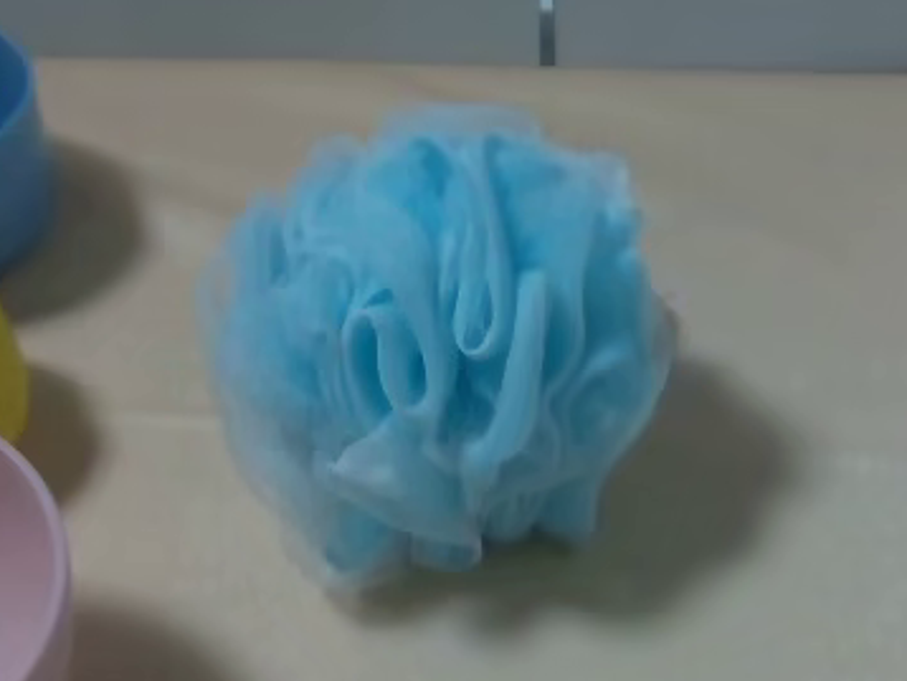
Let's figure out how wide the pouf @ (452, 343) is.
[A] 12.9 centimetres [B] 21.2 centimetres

[A]

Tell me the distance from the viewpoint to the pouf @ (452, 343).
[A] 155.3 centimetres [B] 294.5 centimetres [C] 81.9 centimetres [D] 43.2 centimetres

[D]

